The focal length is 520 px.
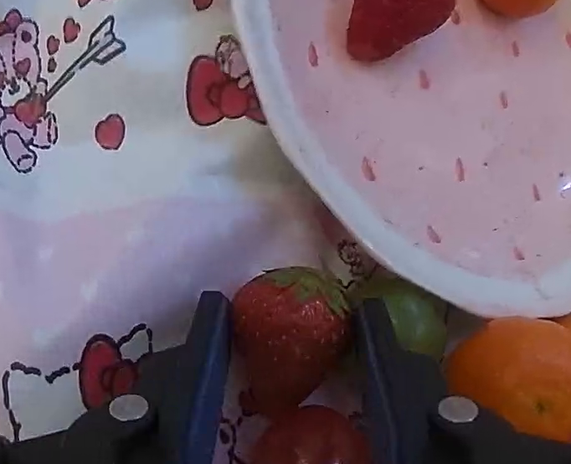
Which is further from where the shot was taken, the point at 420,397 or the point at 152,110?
the point at 152,110

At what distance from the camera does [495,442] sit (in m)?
0.071

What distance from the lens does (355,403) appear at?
13.1cm

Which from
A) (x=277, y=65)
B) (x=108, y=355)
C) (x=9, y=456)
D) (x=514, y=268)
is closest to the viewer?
(x=9, y=456)

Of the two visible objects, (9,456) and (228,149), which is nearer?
(9,456)

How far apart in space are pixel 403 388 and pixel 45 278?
0.082m

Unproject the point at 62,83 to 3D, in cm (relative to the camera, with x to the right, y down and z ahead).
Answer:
(-6.4, -4.1, 13.3)

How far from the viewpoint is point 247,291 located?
0.402 ft

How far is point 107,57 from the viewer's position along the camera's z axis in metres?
0.135

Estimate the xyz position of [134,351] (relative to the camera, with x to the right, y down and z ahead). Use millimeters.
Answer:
(-36, 29, 118)

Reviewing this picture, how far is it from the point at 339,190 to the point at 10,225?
85 mm

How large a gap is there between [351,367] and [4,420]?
0.277 feet

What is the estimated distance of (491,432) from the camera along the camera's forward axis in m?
0.073

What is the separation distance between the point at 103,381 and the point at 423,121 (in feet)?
0.448

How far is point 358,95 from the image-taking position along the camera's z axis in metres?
0.170

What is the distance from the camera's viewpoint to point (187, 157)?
0.451 ft

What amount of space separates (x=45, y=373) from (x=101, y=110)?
0.073 m

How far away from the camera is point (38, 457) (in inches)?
2.71

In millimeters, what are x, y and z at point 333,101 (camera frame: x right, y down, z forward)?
(16, -42, 164)

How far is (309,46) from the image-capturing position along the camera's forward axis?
16.3cm

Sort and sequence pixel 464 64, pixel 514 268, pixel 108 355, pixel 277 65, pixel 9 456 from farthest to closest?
pixel 464 64
pixel 514 268
pixel 277 65
pixel 108 355
pixel 9 456

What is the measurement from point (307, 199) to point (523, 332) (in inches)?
2.79

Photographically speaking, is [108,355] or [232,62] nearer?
[108,355]
